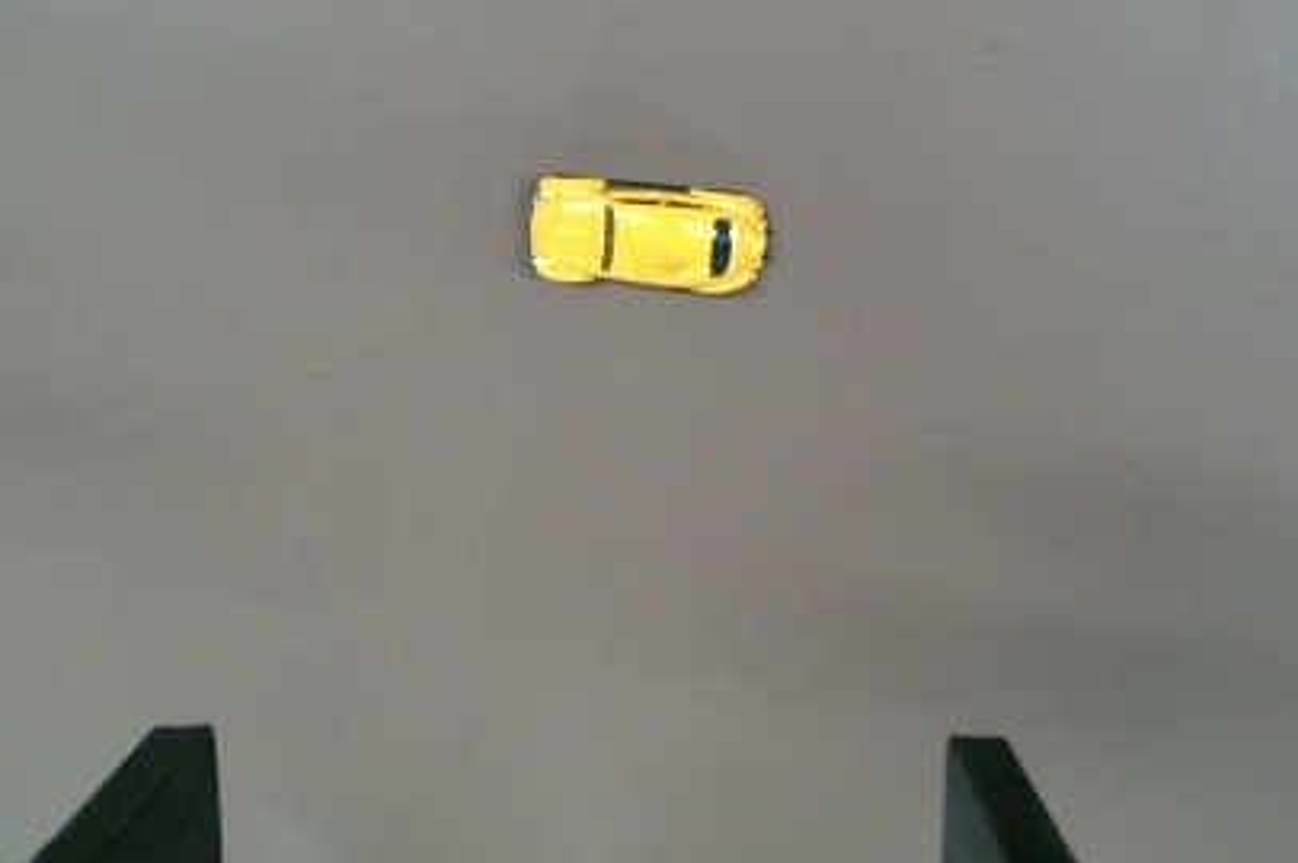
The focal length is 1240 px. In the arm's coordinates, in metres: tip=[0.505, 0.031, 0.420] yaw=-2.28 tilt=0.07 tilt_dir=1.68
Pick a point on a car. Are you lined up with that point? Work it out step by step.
Car: pixel (596, 228)
Going straight down, the gripper lands at: (683, 290)
Error right in the image ~ -0.038 m
Error up in the image ~ 0.032 m
Image right, in the arm's axes = (cos(yaw), sin(yaw)) = (cos(-2.28), sin(-2.28)) = (-0.651, -0.759)
Image up, in the arm's axes = (-sin(yaw), cos(yaw)) = (0.759, -0.651)
Move = error right * image right + error up * image up = -0.038 * (-0.651, -0.759) + 0.032 * (0.759, -0.651) = (0.049, 0.008) m
New position = tip + move = (0.505, 0.031) + (0.049, 0.008) = (0.554, 0.039) m
Length of the move = sqrt(0.049**2 + 0.008**2) = 0.050 m
Lined up (within 0.02 m)? 0.050 >= 0.02, so no
